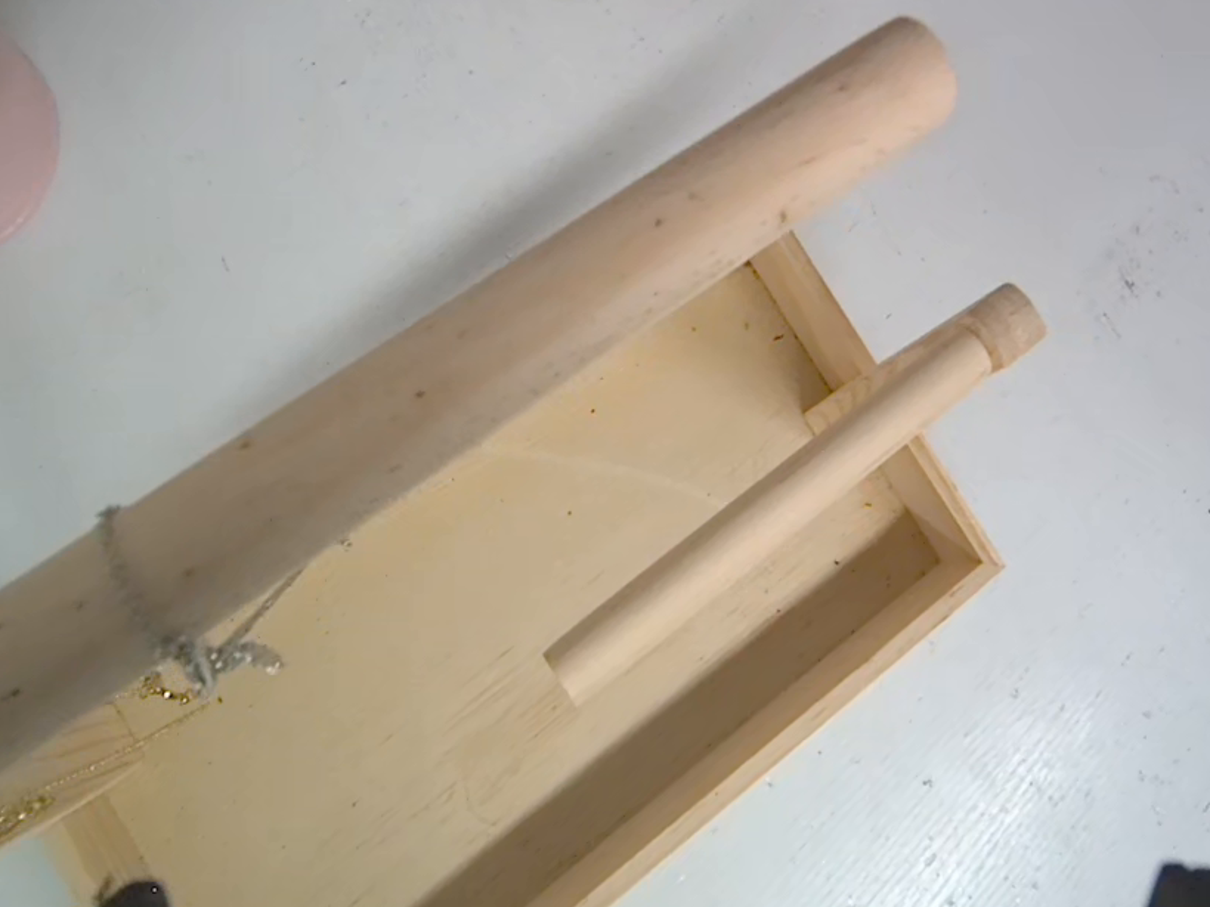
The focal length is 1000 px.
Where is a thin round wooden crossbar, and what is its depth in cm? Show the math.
Position in the image: (995, 333)
Edge pixels: (556, 673), (1026, 298)
Apparent size = √((1026 − 556)² + (673 − 298)²) = 601 px
True size ≈ 14.4 cm
Depth = focal length × true size ÷ apparent size = 1000 × 14.4 ÷ 601 = 24.0 cm
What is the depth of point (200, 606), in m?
0.12
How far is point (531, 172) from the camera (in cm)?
39.4
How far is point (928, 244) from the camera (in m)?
0.42
